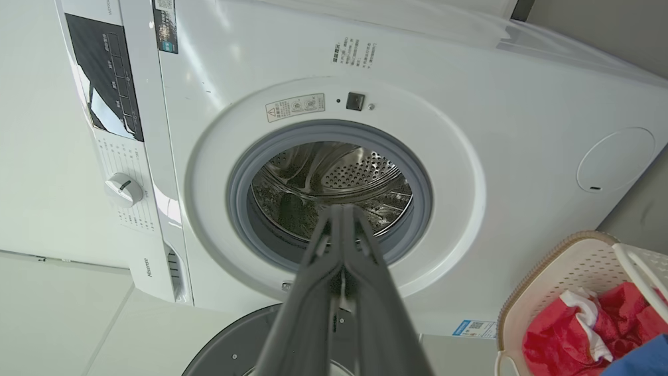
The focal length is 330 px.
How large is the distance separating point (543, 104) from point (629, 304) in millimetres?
319

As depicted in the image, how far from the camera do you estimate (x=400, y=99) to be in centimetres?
43.1

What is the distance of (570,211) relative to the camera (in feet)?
1.711

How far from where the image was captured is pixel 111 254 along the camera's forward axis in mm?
1496

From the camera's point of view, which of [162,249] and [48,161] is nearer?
[162,249]

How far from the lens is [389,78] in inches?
15.60

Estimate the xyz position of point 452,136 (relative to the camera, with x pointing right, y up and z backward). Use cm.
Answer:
(16.6, 7.2, -46.3)

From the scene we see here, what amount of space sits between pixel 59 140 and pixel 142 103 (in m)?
1.025

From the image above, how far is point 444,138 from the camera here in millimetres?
465

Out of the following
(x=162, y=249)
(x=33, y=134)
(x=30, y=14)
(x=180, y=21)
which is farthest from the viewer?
(x=33, y=134)

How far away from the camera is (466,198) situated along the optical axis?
1.723 feet

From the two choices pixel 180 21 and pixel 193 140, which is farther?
pixel 193 140

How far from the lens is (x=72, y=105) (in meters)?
1.037

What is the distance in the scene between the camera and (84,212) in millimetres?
1354

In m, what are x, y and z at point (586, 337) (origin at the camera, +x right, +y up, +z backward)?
(0.377, -0.223, -0.468)

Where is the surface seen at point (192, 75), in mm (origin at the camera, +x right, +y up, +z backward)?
(-170, 136, -399)

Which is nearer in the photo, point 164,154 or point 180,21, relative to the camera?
point 180,21

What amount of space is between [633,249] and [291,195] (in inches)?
30.38

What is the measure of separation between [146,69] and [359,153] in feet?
1.970

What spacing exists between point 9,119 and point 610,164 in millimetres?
1655

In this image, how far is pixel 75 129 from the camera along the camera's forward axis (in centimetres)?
110.5

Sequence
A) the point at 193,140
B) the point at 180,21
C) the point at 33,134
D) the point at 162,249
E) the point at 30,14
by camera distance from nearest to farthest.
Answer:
1. the point at 180,21
2. the point at 193,140
3. the point at 162,249
4. the point at 30,14
5. the point at 33,134

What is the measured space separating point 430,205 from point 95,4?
1.679ft
